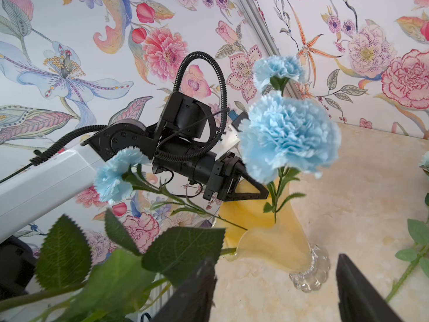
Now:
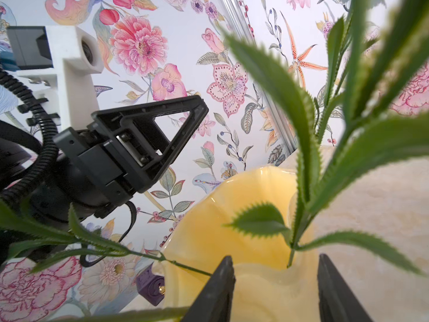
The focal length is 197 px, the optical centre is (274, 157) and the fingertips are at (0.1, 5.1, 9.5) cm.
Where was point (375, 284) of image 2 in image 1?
[352, 251]
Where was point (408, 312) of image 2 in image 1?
[369, 271]
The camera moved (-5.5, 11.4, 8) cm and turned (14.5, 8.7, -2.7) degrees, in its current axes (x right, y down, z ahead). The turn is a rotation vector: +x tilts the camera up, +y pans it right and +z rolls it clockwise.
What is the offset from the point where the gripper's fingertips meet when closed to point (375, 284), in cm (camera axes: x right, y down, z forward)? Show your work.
Same point in image 1: (352, 251)
Lens distortion: small
Without the rotation = (352, 251) rotated by (-14.5, -8.7, 2.7) degrees = (323, 319)
Shift in x = 323 − 375 = -52 px
Pixels from centre = 323 − 274 = 49 px
Depth = (focal length × move right − pixels from centre × move ahead) ÷ shift = (197 × (-5.5) − 49 × 8) ÷ (-52) = (-1083.5 − 392) ÷ (-52) = -1475.5 ÷ (-52) = 28.4 cm
Right of the camera ≈ 14.6 cm
Down from the camera ≈ 17.2 cm
Offset = (right, down, depth) − fingertips = (14.6, 17.2, 28.4) − (0.1, 5.1, 9.5) = (14.5, 12.1, 18.9) cm
Is that point where the fingertips would close? no
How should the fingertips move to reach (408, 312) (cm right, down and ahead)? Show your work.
Same point in image 1: (369, 271)
Lens distortion: small
Without the rotation = (369, 271) rotated by (-14.5, -8.7, 2.7) degrees = (342, 344)
Shift in x = 342 − 408 = -66 px
Pixels from centre = 342 − 274 = 68 px
Depth = (focal length × move right − pixels from centre × move ahead) ÷ shift = (197 × (-5.5) − 68 × 8) ÷ (-66) = (-1083.5 − 544) ÷ (-66) = -1627.5 ÷ (-66) = 24.7 cm
Right of the camera ≈ 16.8 cm
Down from the camera ≈ 18.2 cm
Offset = (right, down, depth) − fingertips = (16.8, 18.2, 24.7) − (0.1, 5.1, 9.5) = (16.7, 13.1, 15.2) cm
Is that point where the fingertips would close? no
